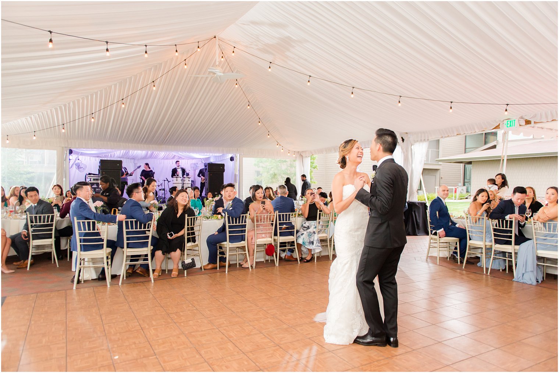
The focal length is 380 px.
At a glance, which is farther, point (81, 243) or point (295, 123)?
point (295, 123)

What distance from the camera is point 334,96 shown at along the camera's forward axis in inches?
320

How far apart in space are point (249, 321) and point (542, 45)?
4592mm

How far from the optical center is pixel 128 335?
330cm

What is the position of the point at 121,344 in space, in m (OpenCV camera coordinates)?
(-1.30, 1.30, 3.11)

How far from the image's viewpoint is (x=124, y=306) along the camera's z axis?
4117 millimetres

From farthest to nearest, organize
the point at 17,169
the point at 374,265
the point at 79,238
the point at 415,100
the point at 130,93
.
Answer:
1. the point at 17,169
2. the point at 130,93
3. the point at 415,100
4. the point at 79,238
5. the point at 374,265

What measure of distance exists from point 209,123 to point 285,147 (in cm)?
461

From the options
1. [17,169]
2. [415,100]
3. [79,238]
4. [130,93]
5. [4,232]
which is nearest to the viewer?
[79,238]

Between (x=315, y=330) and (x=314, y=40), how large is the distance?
161 inches

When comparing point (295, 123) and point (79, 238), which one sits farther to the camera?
point (295, 123)

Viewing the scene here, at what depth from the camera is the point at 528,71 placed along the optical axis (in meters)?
5.23

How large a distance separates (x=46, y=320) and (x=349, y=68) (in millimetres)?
5430

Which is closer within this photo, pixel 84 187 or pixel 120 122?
pixel 84 187

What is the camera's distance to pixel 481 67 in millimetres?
5348

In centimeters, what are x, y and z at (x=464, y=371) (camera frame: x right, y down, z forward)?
(129, 130, 264)

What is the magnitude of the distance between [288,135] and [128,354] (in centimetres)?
1071

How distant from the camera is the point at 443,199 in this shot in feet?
22.3

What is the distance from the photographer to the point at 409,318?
3785mm

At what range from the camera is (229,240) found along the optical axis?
5.88m

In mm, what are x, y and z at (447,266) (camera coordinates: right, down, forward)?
(2809, 1348, 6320)

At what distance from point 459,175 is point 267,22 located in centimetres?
1907

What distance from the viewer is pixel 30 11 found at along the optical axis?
3.47m
